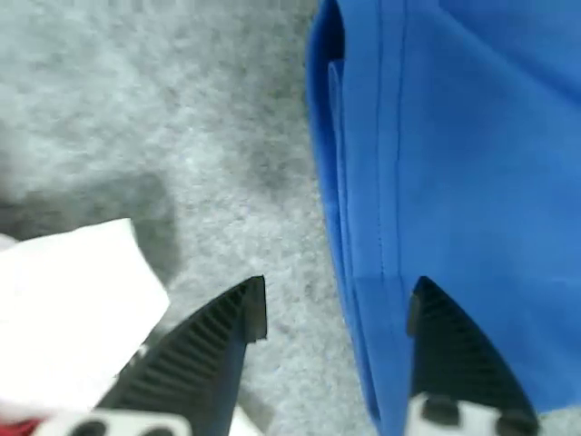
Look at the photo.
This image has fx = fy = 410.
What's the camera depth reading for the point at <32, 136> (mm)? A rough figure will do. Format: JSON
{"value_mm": 130}

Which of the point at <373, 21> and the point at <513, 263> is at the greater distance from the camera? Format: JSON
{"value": "point at <513, 263>"}

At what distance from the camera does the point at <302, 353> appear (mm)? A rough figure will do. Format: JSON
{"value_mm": 175}

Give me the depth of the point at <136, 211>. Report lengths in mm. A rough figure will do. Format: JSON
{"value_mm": 143}

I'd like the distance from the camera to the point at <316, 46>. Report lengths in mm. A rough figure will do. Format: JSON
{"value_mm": 122}

